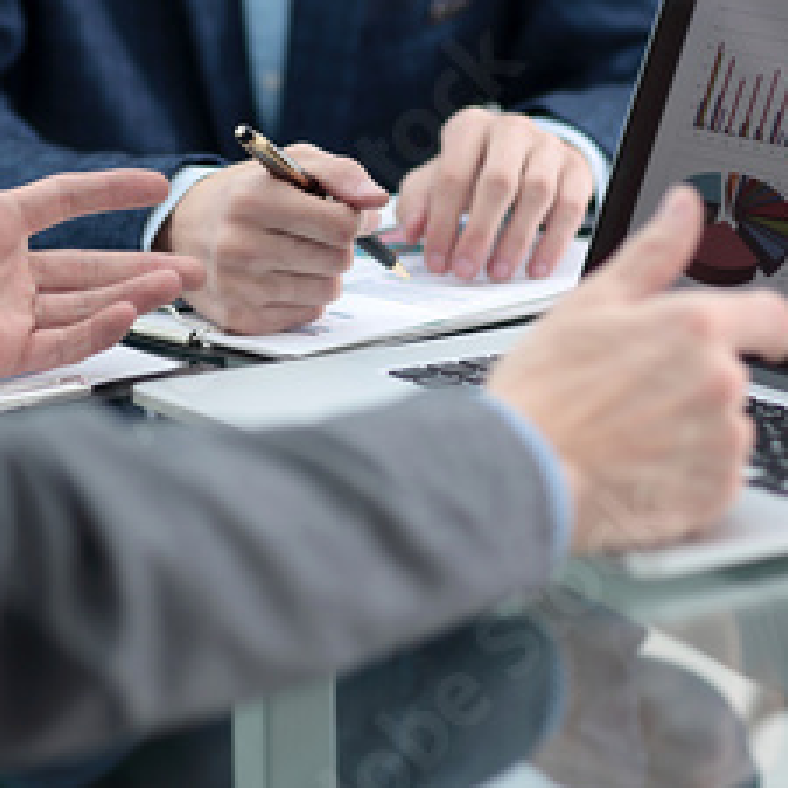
How much further from the camera does the laptop keyboard near <775, 439> appear to be than the shirt cuff near <544, 474>?
a: 19 cm
b: 10 cm
c: 5 cm
a

How much further from the camera does the pen near <309, 187> appear to be than pixel <351, 509>?
a: 156 cm
b: 74 cm
c: 107 cm
d: 51 cm
d

How much further from the camera does pixel <600, 22> appear to be than the printed document on table near <383, 309>?
a: 31 cm
b: 21 cm
c: 13 cm
d: 48 cm
d

what depth is pixel <19, 320> at
a: 156 cm
b: 38 cm
c: 19 cm
d: 77 cm
a

Between the pen near <309, 187> and the shirt cuff near <544, 474>, how far is it?
a: 15 cm
b: 27 cm
c: 50 cm
c

Find the depth of pixel <169, 85>.
a: 210 cm
b: 377 cm
a

Calculate the distance from pixel <351, 509> to the printed document on table near <383, 309>.
a: 51 cm
b: 29 cm
a

